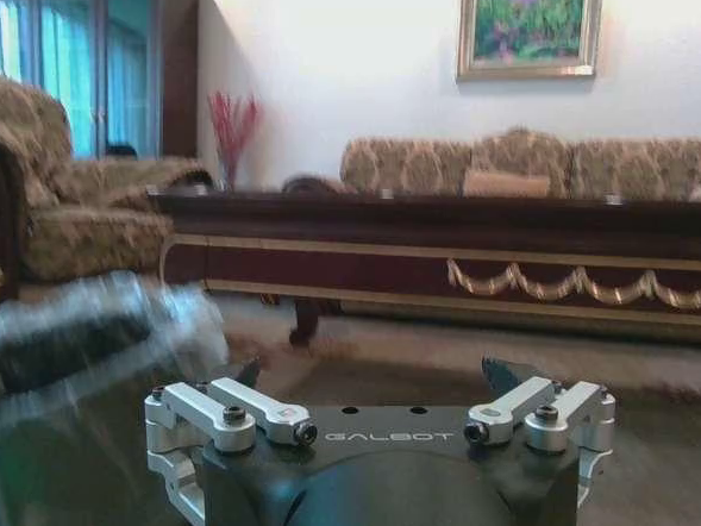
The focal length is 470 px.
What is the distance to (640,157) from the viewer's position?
237.8cm

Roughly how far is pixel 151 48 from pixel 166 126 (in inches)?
19.41

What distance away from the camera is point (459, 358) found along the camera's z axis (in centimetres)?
160.0

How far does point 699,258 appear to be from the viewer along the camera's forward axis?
75.8 centimetres

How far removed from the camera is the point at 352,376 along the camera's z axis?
1.39 meters

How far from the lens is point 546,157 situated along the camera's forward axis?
251.9 cm

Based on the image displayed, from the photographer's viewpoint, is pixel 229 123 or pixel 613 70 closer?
pixel 613 70

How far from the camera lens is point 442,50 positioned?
2.88 m

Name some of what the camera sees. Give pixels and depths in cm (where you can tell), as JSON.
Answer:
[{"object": "bagged bin", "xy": [82, 338]}, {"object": "desk", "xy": [452, 262], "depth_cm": 85.5}]

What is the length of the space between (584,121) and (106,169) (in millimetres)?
2544

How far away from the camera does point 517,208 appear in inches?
31.44

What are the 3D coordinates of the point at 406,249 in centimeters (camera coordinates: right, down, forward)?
(10.4, -2.6, 87.2)

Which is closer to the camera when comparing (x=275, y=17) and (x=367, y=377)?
(x=367, y=377)

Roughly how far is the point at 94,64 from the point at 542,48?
2847 millimetres

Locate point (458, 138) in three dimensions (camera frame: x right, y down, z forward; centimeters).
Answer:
(67.3, -77.5, 288.8)

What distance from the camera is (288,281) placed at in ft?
3.08

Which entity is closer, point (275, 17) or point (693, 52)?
point (693, 52)

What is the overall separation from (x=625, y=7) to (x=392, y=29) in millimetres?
1344
